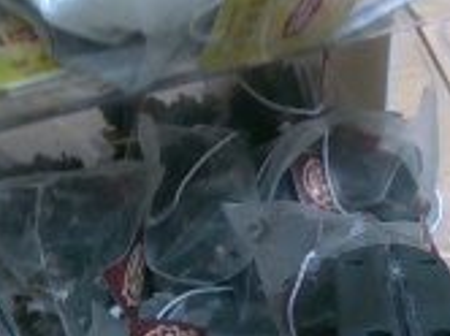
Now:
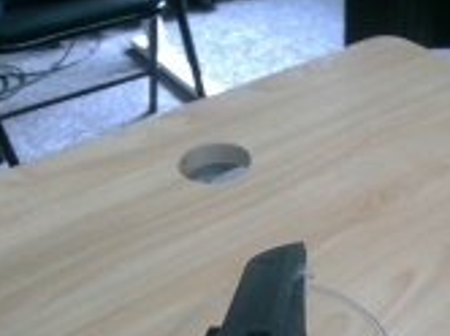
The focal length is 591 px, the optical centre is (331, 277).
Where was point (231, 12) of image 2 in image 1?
out of view
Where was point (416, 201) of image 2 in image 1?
out of view
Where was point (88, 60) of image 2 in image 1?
out of view
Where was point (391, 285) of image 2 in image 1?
out of view
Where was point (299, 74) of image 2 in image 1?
out of view
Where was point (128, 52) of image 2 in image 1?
out of view
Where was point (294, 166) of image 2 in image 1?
out of view
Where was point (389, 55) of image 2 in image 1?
out of view
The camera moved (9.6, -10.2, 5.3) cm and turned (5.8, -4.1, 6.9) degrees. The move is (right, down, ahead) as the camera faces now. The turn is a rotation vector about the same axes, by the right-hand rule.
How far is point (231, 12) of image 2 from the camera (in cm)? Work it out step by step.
In image 1: out of view, so can't triangulate
Depth by eye ≈ 215.2 cm
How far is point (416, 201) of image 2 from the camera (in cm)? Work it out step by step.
In image 1: out of view, so can't triangulate
Depth by eye ≈ 38.2 cm
